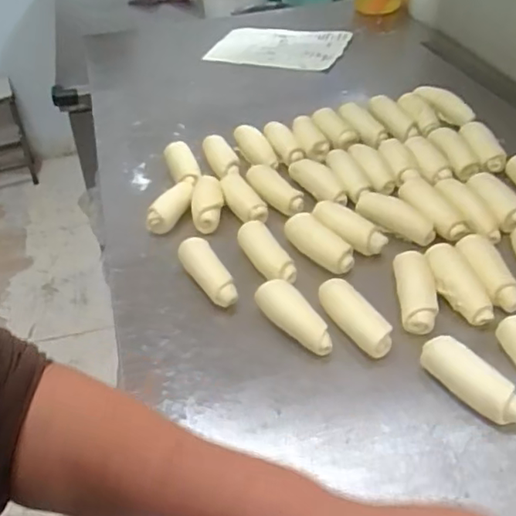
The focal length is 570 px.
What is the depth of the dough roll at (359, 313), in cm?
55.9
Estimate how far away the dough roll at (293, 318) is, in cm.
56.5
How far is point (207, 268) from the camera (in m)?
0.610
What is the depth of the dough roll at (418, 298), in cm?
58.4
